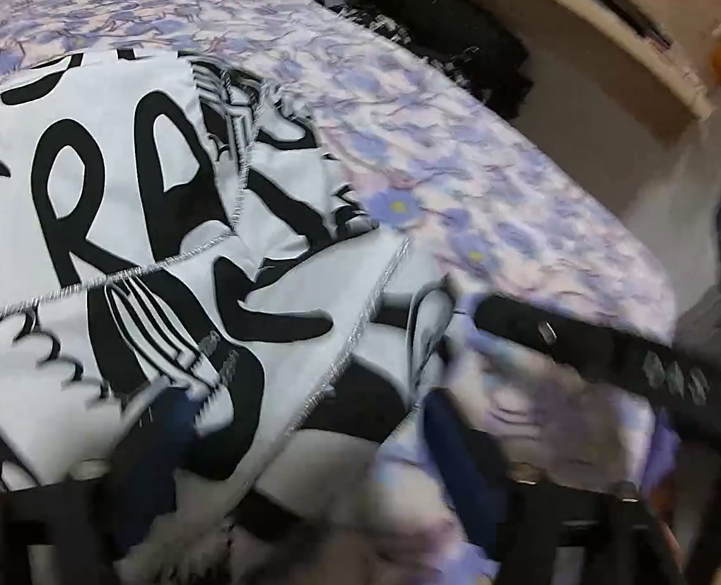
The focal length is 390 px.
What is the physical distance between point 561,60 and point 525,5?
0.172 metres

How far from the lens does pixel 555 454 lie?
19.6 cm

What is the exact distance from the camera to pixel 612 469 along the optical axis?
0.192 meters

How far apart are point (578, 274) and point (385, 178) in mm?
198

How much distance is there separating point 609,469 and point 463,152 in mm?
338

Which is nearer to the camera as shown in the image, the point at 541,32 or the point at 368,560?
the point at 368,560

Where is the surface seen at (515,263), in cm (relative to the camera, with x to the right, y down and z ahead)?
(12.8, -2.4, 30.3)

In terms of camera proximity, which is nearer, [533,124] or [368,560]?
[368,560]

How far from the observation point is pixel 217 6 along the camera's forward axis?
47.4 centimetres

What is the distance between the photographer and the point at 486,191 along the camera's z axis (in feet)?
1.191

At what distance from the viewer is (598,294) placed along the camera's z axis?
12.10 inches

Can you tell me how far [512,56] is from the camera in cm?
77.2

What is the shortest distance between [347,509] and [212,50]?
48.6 cm

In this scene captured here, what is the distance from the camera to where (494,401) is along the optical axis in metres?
0.218

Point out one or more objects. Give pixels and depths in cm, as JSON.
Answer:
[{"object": "purple flowered blanket", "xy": [494, 183], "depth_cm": 38.2}]

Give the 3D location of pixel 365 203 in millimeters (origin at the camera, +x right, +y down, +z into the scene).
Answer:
(5, -68, 294)

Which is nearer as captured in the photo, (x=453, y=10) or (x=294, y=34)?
(x=294, y=34)

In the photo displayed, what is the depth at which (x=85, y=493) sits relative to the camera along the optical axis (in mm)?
55
